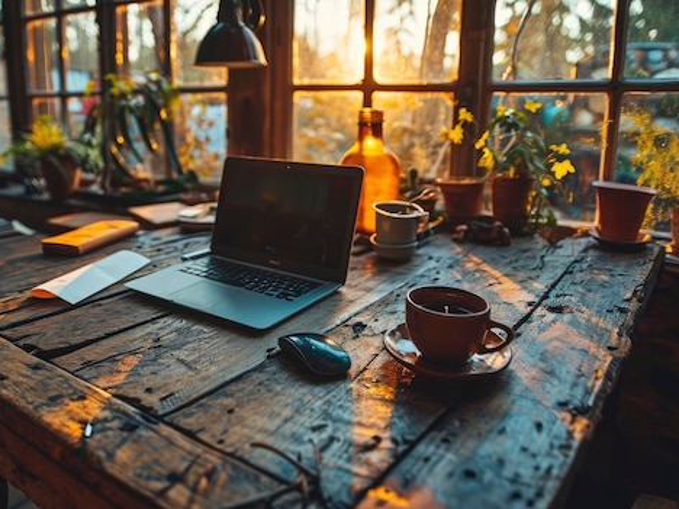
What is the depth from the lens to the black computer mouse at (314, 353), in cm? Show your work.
Edge pixels: (285, 335), (346, 375)
True size parallel to the image plane: about 10.0 cm
Apparent size = sqrt((346 - 285)^2 + (375 - 335)^2) = 73 px
Focal length: about 630 px
Depth = focal length * true size / apparent size = 630 * 10.0 / 73 = 86.3 cm
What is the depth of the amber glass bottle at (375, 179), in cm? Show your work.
Edge pixels: (363, 108), (370, 234)
True size parallel to the image plane: about 34.1 cm
Apparent size = sqrt((370 - 363)^2 + (234 - 108)^2) = 126 px
Depth = focal length * true size / apparent size = 630 * 34.1 / 126 = 170.5 cm
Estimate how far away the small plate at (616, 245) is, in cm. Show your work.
Edge pixels: (589, 233), (651, 239)
True size parallel to the image plane: about 14.8 cm
Apparent size = sqrt((651 - 589)^2 + (239 - 233)^2) = 62 px
Depth = focal length * true size / apparent size = 630 * 14.8 / 62 = 150.4 cm
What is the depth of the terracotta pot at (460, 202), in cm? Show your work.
Edge pixels: (454, 178), (454, 227)
True size parallel to the image plane: about 13.4 cm
Apparent size = 227 - 178 = 49 px
Depth = focal length * true size / apparent size = 630 * 13.4 / 49 = 172.3 cm
